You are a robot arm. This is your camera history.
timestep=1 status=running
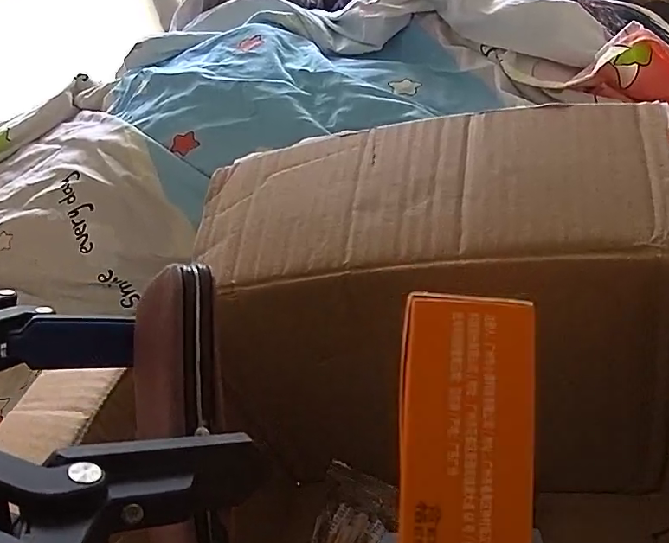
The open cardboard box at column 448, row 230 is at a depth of 0.208 m.
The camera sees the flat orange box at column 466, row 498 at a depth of 0.078 m.
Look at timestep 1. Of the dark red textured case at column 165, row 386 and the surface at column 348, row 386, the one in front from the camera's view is the dark red textured case at column 165, row 386.
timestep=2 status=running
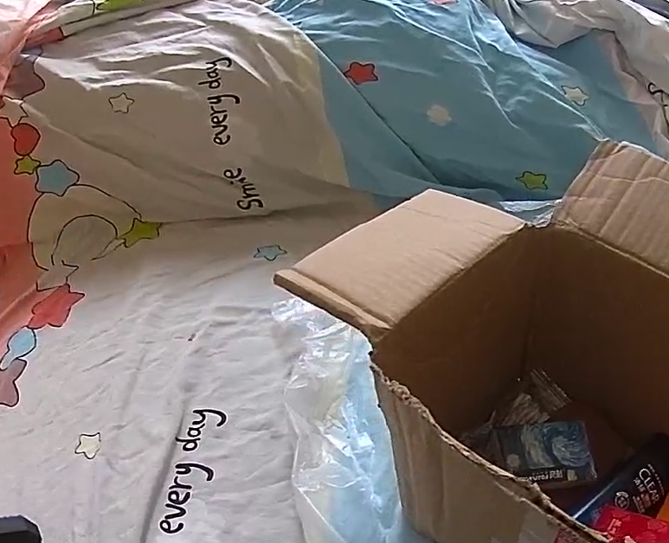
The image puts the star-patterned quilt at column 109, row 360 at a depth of 0.503 m.
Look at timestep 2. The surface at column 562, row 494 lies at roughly 0.303 m from the camera.
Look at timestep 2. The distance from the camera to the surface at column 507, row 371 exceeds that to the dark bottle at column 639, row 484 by 0.095 m.
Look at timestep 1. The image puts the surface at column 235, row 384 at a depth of 0.295 m.
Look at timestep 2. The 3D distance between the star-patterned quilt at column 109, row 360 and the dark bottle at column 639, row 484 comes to 0.485 m.
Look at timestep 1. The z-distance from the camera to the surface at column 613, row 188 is 0.182 m.
